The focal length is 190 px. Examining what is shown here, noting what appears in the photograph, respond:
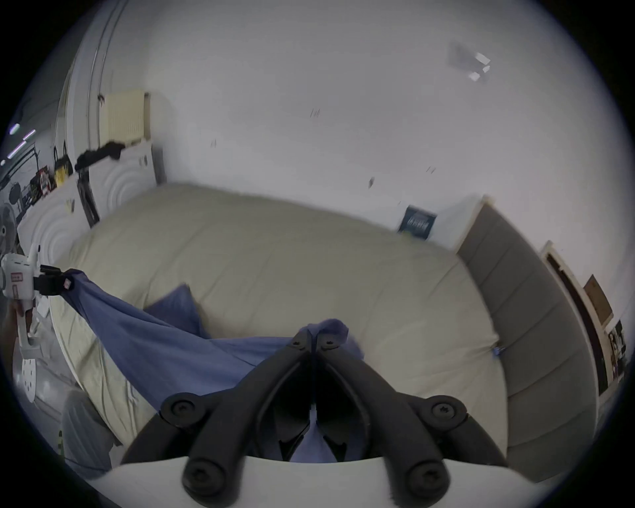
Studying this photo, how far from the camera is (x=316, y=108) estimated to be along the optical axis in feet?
2.468

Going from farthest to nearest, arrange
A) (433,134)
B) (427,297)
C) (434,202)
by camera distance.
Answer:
(434,202), (433,134), (427,297)

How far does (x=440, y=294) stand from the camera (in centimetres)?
61.3

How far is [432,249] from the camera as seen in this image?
0.900m

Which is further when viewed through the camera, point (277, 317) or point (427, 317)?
point (427, 317)

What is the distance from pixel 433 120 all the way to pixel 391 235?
63.6 cm

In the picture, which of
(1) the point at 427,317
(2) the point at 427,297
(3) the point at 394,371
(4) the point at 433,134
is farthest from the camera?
(4) the point at 433,134

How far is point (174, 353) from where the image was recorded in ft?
0.931

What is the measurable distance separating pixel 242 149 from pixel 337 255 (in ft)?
2.812

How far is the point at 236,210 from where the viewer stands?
913 mm

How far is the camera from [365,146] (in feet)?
2.626

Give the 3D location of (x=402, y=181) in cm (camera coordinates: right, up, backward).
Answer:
(42.6, 36.7, -84.1)

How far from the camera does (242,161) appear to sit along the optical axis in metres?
1.005

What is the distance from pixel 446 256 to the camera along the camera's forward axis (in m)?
0.872

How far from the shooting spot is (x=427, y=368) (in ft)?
1.243

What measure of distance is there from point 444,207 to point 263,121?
3.567ft

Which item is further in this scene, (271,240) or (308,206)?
(308,206)

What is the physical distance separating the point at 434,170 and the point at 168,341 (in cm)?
118.5

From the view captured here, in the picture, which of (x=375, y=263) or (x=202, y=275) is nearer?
(x=202, y=275)

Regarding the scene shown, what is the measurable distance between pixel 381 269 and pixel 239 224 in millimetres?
649

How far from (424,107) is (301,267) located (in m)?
0.916

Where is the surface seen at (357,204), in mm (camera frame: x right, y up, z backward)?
(212, 268, -976)

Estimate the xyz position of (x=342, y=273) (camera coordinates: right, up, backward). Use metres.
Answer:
(0.088, -0.066, -0.652)
